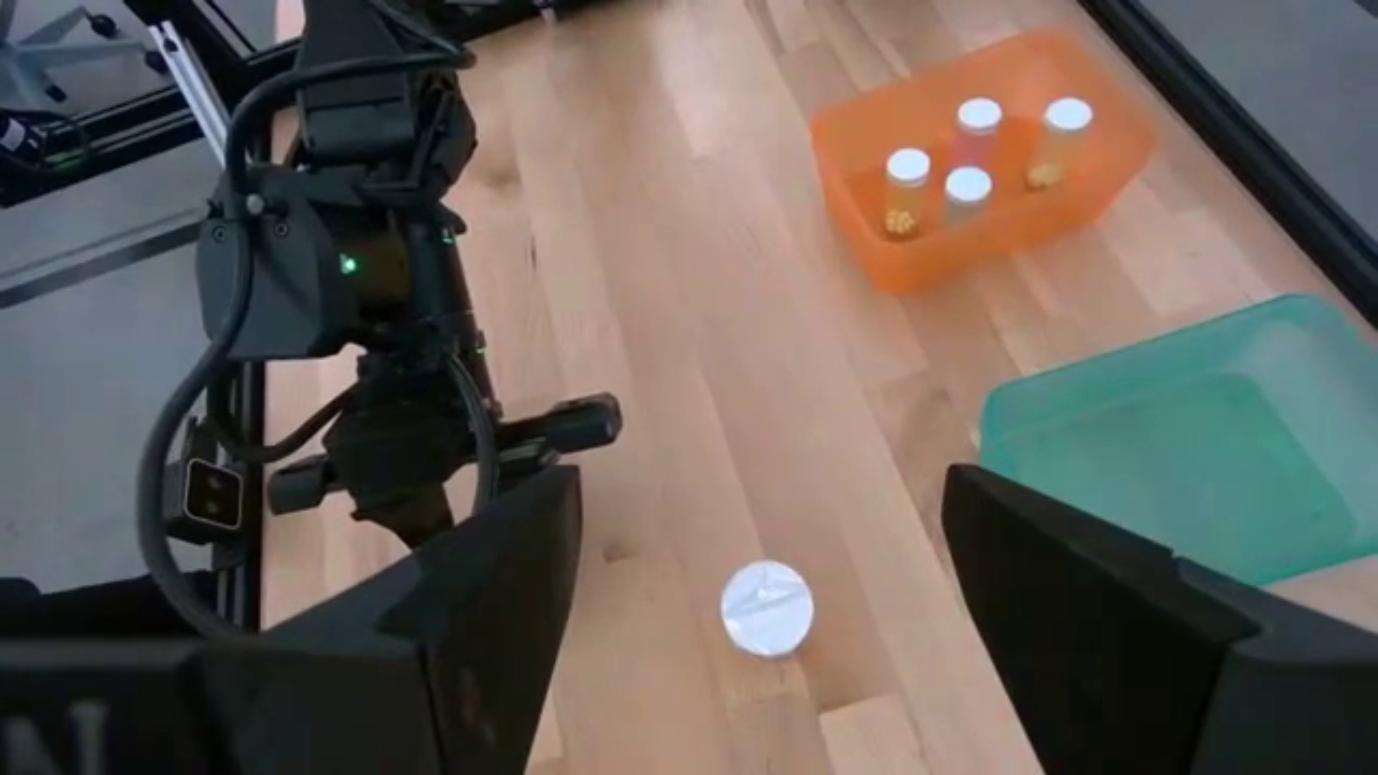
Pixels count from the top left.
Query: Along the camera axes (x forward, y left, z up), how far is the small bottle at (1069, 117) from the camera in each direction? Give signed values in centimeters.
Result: (44.8, -24.6, 17.3)
